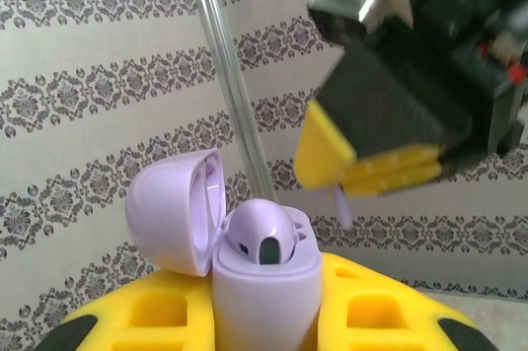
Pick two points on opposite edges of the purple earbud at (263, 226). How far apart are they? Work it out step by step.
Actual span ≈ 1.1 cm
Edge pixels: (253, 261), (271, 202)
Span in the image = sqrt((271 - 253)^2 + (261 - 202)^2) = 62 px
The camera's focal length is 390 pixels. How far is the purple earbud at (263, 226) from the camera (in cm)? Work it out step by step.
Depth = focal length * actual span / span in the image = 390 * 1.1 / 62 = 6.9 cm
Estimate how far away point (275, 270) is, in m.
0.063
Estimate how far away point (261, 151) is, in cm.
84.0
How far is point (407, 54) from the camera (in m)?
0.168
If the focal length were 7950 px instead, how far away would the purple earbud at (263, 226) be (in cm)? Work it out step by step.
Depth = focal length * actual span / span in the image = 7950 * 1.1 / 62 = 141.0 cm
